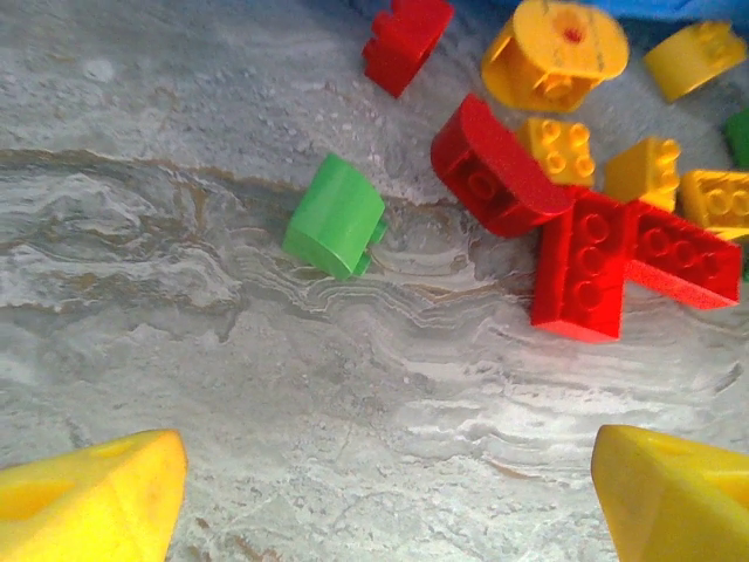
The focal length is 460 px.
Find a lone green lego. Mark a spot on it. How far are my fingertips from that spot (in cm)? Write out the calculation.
Where the fingertips would meet: at (386, 454), depth ≈ 9.3 cm
Lone green lego: at (336, 216), depth ≈ 16.2 cm
Ahead = object depth - fingertip depth = 16.2 - 9.3 = 6.9 cm
Right of the fingertips ≈ -1.7 cm
Down from the fingertips ≈ -5.8 cm
Straight-line distance = sqrt(ahead^2 + right^2 + down^2) = sqrt(6.9^2 + (-1.7)^2 + (-5.8)^2) = 9.2 cm
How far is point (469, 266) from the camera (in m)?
0.206
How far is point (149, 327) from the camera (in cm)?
16.4
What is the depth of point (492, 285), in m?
0.207
